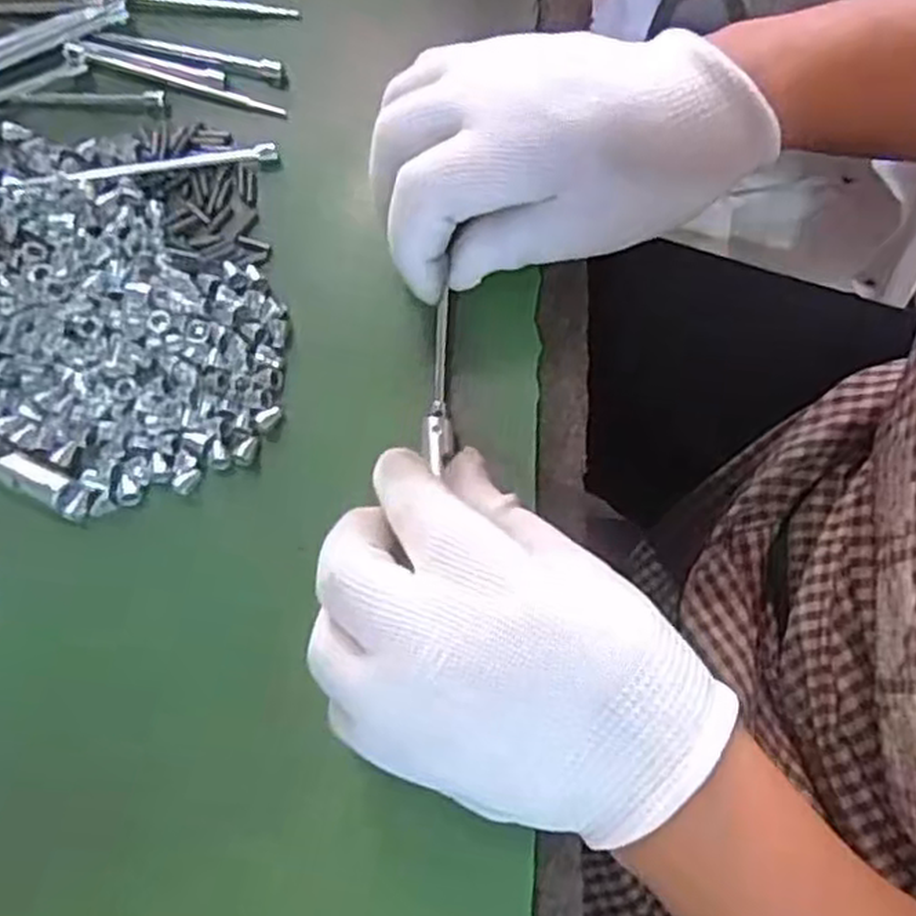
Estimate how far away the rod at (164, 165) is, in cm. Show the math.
Edge pixels: (17, 184), (280, 156)
Actual span ≈ 9.9 cm
Apparent span = √((280 − 17)² + (184 − 156)²) = 264 px
Focal length ≈ 840 px
Depth = focal length × actual span ÷ apparent span = 840 × 9.9 ÷ 264 = 31.5 cm
